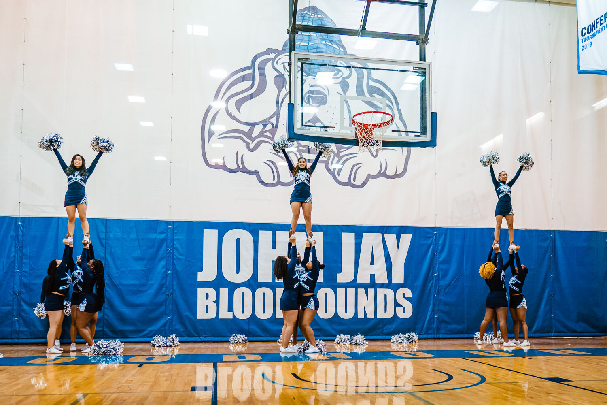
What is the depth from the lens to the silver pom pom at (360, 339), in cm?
991.4
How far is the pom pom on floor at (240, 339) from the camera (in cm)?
975.0
